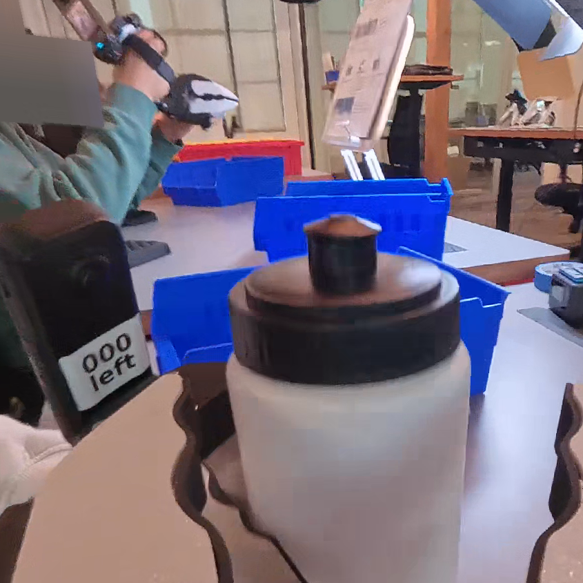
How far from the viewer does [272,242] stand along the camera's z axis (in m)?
0.88

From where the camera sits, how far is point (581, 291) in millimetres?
650

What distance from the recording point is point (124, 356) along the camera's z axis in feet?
0.84

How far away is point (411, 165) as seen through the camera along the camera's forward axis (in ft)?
15.57

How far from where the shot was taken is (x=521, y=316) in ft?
2.32

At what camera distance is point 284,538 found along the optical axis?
151 mm

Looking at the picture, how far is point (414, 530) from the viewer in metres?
0.14
